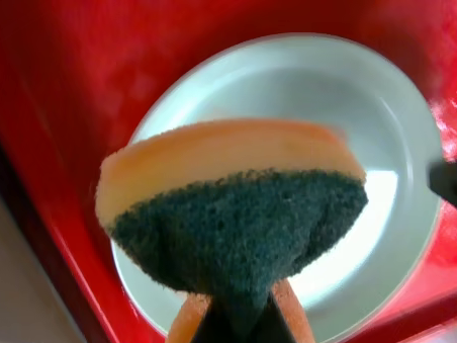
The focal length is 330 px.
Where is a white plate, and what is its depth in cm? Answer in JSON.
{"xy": [311, 77], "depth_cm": 17.1}
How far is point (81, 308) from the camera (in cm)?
18.4
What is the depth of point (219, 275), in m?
0.071
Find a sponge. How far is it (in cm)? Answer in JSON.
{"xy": [231, 197], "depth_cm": 6.5}
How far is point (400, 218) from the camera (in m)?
0.214
